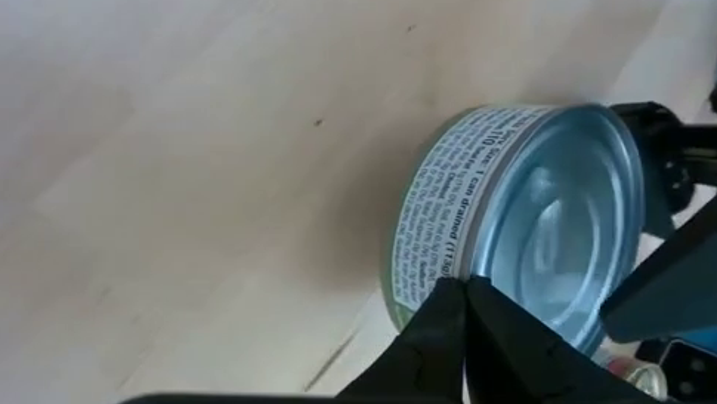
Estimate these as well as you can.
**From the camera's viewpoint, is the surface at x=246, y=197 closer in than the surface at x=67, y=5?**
no

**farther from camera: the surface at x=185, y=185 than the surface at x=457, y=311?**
yes

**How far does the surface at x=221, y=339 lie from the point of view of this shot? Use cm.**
approx. 13.1 cm

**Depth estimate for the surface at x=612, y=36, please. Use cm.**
approx. 22.1 cm

